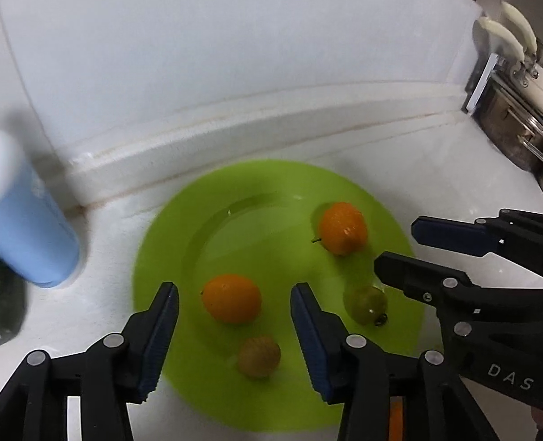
Distance to the spot at pixel [103, 267] exceeds distance to the spot at pixel [366, 343] by how much?

11.1 cm.

Next, the distance between the spot at pixel [134, 66] and the spot at pixel [211, 27].

6.7 cm.

How far away does the spot at pixel [175, 23] sit from the point where this was shot?

15.3 cm.

Distance, the spot at pixel [213, 172] to the spot at pixel [366, 343]?

19.3 cm.

What's the spatial distance between the spot at pixel [103, 267] and the spot at pixel [175, 23]?

19.8 cm.

distance camera the spot at pixel [213, 172]

23.3 cm.

Would you say the spot at pixel [211, 27] lies more than 30 cm from where the camera is? Write 1 for yes and 0 for no.

0

